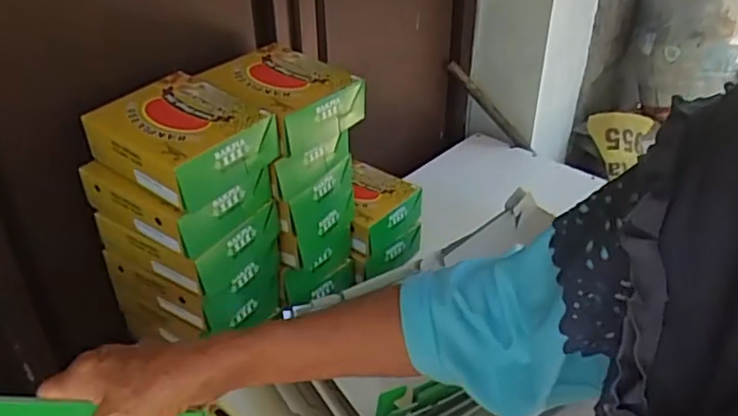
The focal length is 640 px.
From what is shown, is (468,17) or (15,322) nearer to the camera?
(15,322)

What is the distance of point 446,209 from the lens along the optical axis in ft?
3.75

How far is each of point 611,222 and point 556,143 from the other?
101.8 cm

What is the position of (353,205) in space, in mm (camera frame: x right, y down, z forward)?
(-21, -3, 873)

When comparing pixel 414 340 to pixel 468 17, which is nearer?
pixel 414 340

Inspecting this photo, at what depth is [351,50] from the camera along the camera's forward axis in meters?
1.21

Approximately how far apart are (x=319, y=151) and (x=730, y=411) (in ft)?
1.84

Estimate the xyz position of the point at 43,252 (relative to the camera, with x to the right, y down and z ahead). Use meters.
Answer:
(-0.345, 0.047, 0.688)

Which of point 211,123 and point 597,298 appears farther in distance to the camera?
point 211,123

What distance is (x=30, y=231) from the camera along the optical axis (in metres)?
0.67

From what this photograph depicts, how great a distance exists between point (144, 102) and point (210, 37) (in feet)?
0.94

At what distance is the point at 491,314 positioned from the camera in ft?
1.39

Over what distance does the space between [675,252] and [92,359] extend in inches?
14.21

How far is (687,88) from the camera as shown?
4.243ft

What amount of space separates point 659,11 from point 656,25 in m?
0.03

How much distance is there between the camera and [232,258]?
2.250 feet

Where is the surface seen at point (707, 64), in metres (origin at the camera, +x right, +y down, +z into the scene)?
(0.682, -0.288, 1.272)

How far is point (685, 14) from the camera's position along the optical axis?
1.29 metres

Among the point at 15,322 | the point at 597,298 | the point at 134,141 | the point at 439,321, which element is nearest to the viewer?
the point at 597,298

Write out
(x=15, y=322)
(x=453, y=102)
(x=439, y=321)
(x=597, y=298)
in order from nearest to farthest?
(x=597, y=298)
(x=439, y=321)
(x=15, y=322)
(x=453, y=102)

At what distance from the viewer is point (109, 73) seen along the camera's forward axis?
3.164 ft

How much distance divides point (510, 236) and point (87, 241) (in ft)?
1.76

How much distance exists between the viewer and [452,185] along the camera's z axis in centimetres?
115.1
